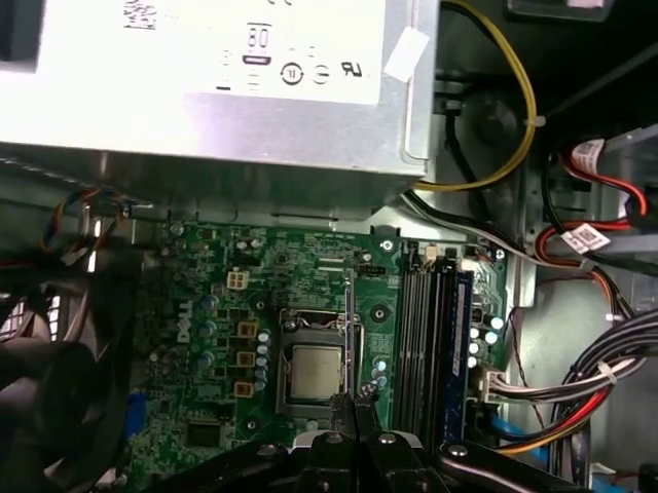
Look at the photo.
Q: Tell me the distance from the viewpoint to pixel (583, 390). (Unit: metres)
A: 0.208 metres
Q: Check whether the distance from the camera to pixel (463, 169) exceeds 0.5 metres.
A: No
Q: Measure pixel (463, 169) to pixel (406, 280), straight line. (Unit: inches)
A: 3.3 inches
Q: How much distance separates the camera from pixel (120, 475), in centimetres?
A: 24.7 centimetres
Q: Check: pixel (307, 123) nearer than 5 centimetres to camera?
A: No
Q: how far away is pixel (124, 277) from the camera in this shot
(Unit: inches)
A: 7.6 inches
